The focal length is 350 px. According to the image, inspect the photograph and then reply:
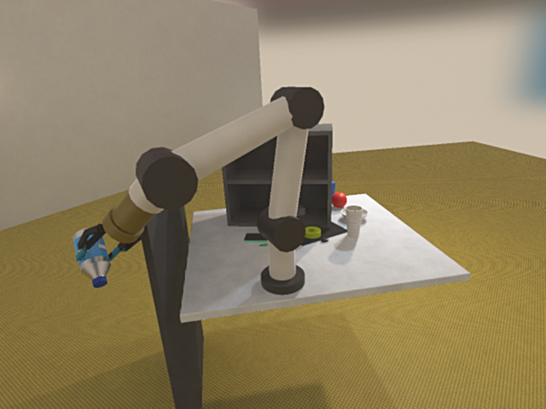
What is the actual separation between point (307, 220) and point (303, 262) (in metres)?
0.33

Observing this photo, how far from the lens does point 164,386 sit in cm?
166.9

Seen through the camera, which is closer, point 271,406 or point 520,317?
point 271,406

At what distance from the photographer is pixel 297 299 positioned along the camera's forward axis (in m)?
1.01

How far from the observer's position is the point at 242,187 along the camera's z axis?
5.382ft

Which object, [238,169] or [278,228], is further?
[238,169]

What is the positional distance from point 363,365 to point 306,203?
0.87 m

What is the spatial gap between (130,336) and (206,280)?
1201 millimetres

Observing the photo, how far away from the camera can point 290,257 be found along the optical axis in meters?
1.02

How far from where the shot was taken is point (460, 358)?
5.721ft

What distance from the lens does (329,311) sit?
213.2cm

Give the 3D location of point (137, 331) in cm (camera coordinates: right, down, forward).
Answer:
(-79.7, 75.2, 204.1)

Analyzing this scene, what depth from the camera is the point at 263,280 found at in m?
1.05

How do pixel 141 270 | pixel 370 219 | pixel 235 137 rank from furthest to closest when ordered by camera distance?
pixel 141 270
pixel 370 219
pixel 235 137

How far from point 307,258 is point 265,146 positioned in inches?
22.86

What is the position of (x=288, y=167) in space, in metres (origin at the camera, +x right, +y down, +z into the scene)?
(0.042, -0.100, 0.931)

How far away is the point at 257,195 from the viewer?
5.396 feet

